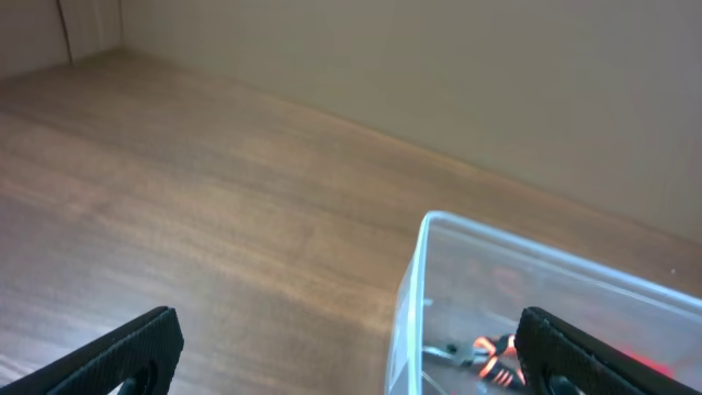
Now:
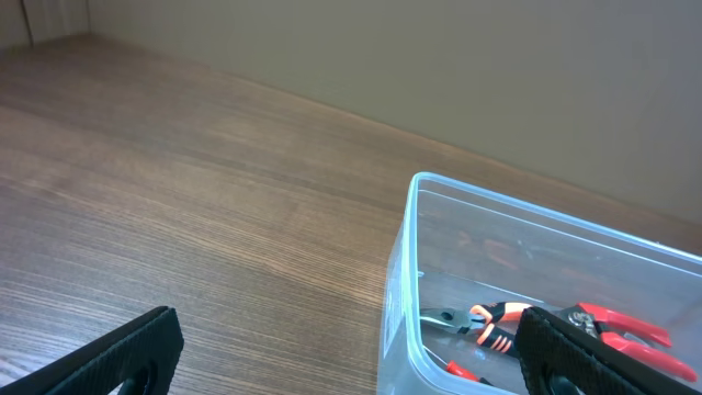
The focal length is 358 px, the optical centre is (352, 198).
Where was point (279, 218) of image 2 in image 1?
[296, 244]
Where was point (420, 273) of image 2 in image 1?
[428, 303]
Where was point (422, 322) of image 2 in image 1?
[427, 355]
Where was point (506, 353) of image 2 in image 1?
[507, 387]
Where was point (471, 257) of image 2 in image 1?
[478, 289]
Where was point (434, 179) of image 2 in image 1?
[446, 219]
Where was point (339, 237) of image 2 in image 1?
[352, 264]
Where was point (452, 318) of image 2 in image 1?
[456, 351]
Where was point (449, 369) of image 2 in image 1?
out of view
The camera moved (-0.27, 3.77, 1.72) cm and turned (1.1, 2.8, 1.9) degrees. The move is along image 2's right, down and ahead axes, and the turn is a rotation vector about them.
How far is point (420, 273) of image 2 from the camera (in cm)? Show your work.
Match in image 1: (428, 303)
Lens distortion: small
Without the rotation = (428, 303) rotated by (-1.1, -2.8, -1.9) degrees = (414, 307)
Parallax in y = 307 - 273 = 34 px
Pixels from centre = 307 - 198 = 109 px
Depth = (focal length * move down - pixels from centre * move ahead) / parallax = (358 * 3.77 - 109 * 1.72) / 34 = (1349.66 - 187.48) / 34 = 1162.18 / 34 = 34.2 cm
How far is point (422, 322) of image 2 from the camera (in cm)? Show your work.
Match in image 1: (427, 355)
Lens distortion: small
Without the rotation = (427, 355) rotated by (-1.1, -2.8, -1.9) degrees = (415, 359)
Parallax in y = 359 - 322 = 37 px
Pixels from centre = 359 - 198 = 161 px
Depth = (focal length * move down - pixels from centre * move ahead) / parallax = (358 * 3.77 - 161 * 1.72) / 37 = (1349.66 - 276.92) / 37 = 1072.74 / 37 = 29.0 cm
